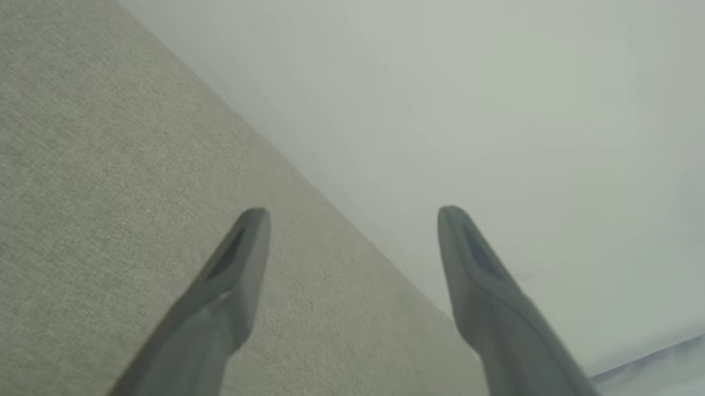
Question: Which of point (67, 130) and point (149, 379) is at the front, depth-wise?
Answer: Point (149, 379)

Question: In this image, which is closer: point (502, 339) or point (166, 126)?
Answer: Point (502, 339)

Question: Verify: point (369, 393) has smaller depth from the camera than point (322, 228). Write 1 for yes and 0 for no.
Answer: 1

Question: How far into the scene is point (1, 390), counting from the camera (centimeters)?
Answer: 15.7 centimetres

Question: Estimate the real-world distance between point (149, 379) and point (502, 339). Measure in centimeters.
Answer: 5.6 centimetres

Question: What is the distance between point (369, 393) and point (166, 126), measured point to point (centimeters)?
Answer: 26.4 centimetres

